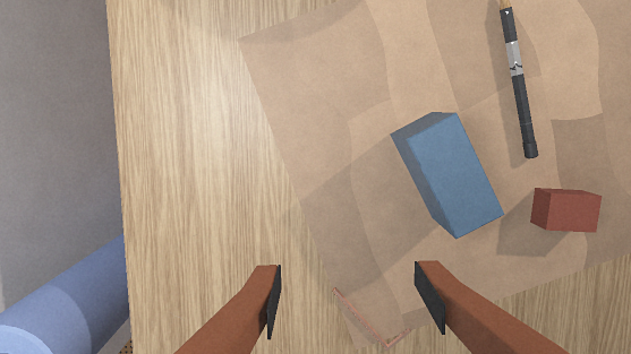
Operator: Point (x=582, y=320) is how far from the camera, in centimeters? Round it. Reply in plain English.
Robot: Point (x=582, y=320) lies at roughly 35 centimeters from the camera.
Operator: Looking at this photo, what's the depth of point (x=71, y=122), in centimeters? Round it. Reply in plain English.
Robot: From the viewpoint of this photo, point (x=71, y=122) is 57 centimeters away.
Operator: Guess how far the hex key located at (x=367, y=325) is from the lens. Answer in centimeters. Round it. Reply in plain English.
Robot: The picture puts the hex key located at (x=367, y=325) at a depth of 34 centimeters.
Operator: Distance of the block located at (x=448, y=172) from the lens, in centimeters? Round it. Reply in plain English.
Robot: Looking through the camera, the block located at (x=448, y=172) is about 27 centimeters away.
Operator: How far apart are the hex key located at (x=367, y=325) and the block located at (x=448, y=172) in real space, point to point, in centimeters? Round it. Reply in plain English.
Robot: The block located at (x=448, y=172) lies at a distance from the hex key located at (x=367, y=325) of about 16 centimeters.
